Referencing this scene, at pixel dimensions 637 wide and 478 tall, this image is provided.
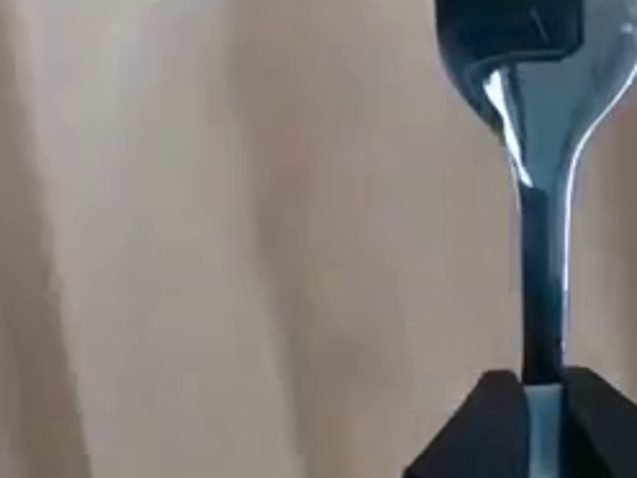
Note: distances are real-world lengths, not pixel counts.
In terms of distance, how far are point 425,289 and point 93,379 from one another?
0.186ft

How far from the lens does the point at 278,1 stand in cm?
12.8

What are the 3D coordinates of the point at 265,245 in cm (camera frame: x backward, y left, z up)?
(-13.4, 0.8, -0.1)

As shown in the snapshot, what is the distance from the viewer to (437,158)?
12.5 cm

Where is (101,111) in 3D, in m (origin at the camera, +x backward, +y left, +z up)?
(-0.137, 0.033, 0.020)

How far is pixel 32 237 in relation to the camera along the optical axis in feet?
0.47

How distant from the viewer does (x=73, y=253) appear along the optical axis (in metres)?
0.14

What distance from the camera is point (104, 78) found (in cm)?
13.7

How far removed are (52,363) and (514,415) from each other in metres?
0.09

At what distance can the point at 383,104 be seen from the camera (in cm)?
12.6

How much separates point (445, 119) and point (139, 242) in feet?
0.17

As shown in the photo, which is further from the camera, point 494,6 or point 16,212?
point 16,212

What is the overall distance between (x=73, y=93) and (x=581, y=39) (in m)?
0.08

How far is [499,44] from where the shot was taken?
0.10m

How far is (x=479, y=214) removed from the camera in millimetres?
125

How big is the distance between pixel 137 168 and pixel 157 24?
0.073ft

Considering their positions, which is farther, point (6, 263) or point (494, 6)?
point (6, 263)

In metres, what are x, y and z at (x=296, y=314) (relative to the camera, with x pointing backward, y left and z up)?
(-0.134, 0.003, -0.012)

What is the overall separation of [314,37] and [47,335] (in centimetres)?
6.5

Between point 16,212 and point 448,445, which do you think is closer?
point 448,445

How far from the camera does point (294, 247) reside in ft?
0.43
